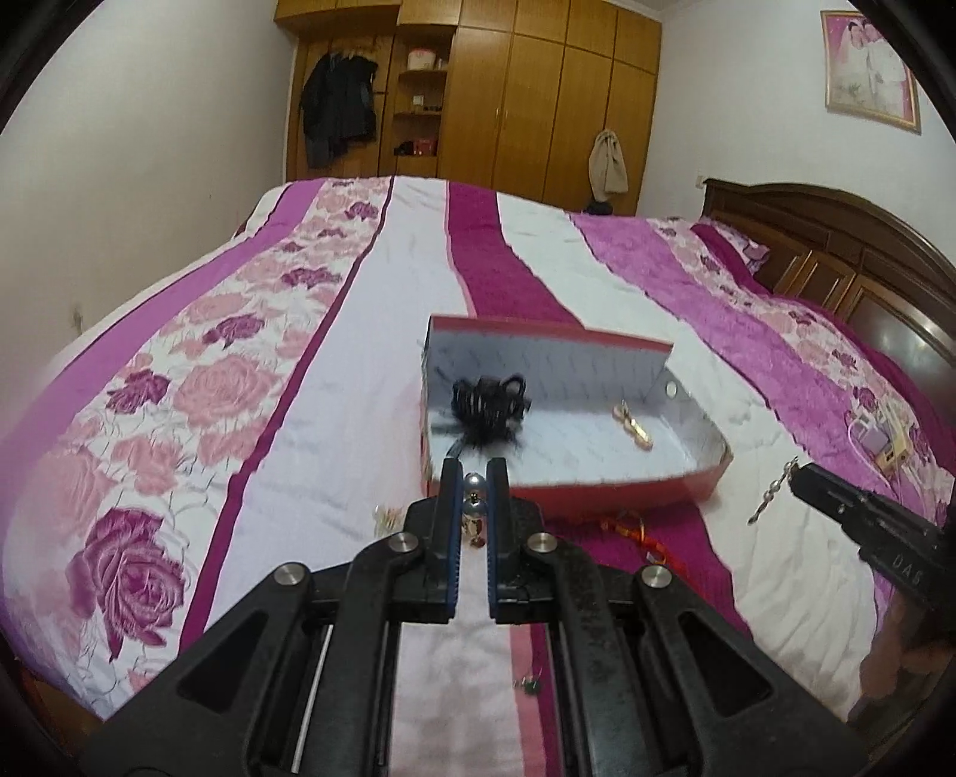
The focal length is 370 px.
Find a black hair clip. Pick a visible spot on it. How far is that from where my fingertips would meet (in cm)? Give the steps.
Where the fingertips would meet: pixel (471, 477), depth ≈ 13.1 cm
Black hair clip: pixel (487, 410), depth ≈ 30.9 cm
Ahead = object depth - fingertip depth = 30.9 - 13.1 = 17.8 cm
Right of the fingertips ≈ 1.4 cm
Down from the fingertips ≈ -1.1 cm
Distance = √(ahead² + right² + down²) = √(17.8² + 1.4² + (-1.1)²) = 17.9 cm
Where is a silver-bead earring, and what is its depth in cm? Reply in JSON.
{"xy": [474, 496], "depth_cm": 11.4}
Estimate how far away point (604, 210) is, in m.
2.385
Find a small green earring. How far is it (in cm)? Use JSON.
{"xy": [529, 687], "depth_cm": 15.1}
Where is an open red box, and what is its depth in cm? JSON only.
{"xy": [628, 488], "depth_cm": 23.6}
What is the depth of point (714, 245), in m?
1.268
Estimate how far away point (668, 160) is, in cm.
197.9
